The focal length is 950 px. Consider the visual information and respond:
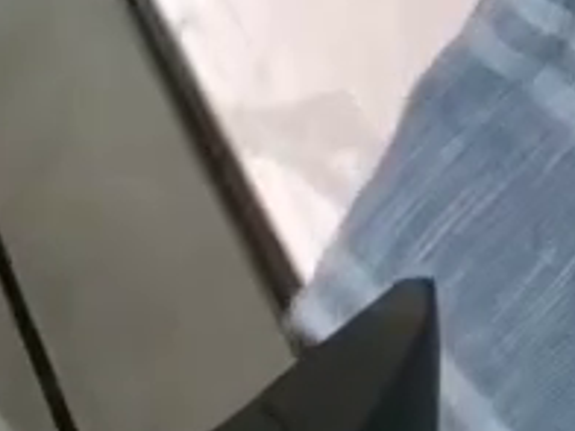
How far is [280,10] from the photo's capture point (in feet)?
1.29

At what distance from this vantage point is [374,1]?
35.2 cm

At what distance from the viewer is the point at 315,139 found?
1.242ft

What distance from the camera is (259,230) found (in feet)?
1.33

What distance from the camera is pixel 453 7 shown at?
32.2 cm

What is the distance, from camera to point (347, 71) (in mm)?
363
